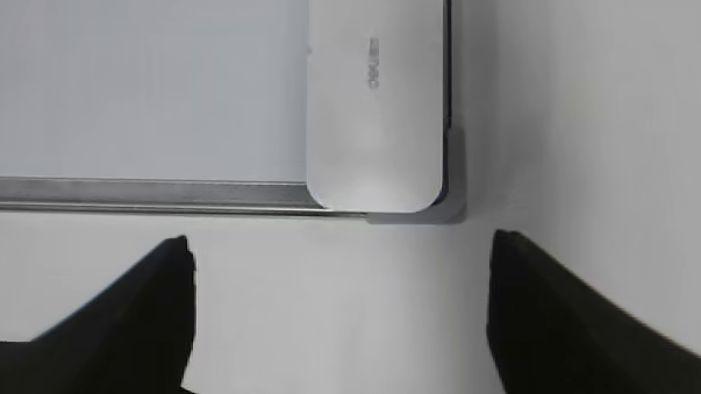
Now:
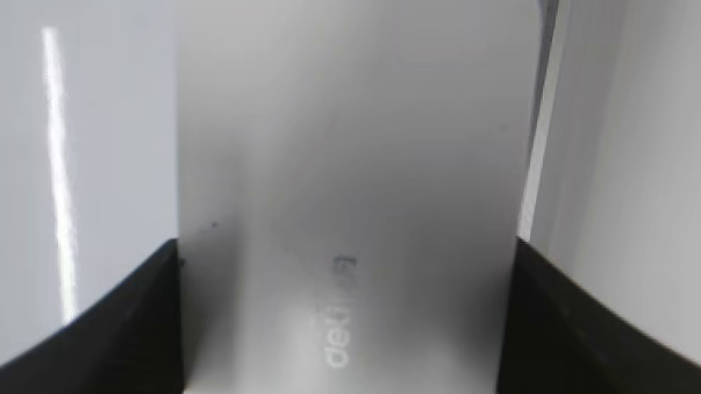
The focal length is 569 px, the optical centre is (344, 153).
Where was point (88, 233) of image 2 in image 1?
[108, 66]
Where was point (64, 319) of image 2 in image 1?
[78, 151]
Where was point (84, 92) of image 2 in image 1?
out of view
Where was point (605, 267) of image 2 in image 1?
[526, 43]
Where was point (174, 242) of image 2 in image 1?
on the gripper
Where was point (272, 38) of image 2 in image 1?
out of view
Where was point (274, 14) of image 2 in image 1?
out of view
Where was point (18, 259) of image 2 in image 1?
[44, 99]
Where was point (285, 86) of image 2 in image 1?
out of view
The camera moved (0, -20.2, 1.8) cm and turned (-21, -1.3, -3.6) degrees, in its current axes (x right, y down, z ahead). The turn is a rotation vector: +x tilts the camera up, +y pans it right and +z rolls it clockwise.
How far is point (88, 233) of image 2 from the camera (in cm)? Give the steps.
In image 1: (108, 66)
Lens distortion: small
Corrected for the turn = (108, 66) rotated by (21, 1.3, 3.6) degrees = (105, -187)
Disparity in y = -187 - 233 = -420 px
Pixels from centre = -187 - 153 = -340 px
Depth = (focal length · move down - pixels from centre · move ahead) / disparity = (569 · (-20.2) - (-340) · 1.8) / (-420) = (-11493.8 - (-612)) / (-420) = -10881.8 / (-420) = 25.9 cm
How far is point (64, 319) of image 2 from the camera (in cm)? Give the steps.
In image 1: (78, 151)
Lens distortion: small
Corrected for the turn = (78, 151) rotated by (21, 1.3, 3.6) degrees = (81, -85)
Disparity in y = -85 - 319 = -404 px
Pixels from centre = -85 - 153 = -238 px
Depth = (focal length · move down - pixels from centre · move ahead) / disparity = (569 · (-20.2) - (-238) · 1.8) / (-404) = (-11493.8 - (-428.4)) / (-404) = -11065.4 / (-404) = 27.4 cm
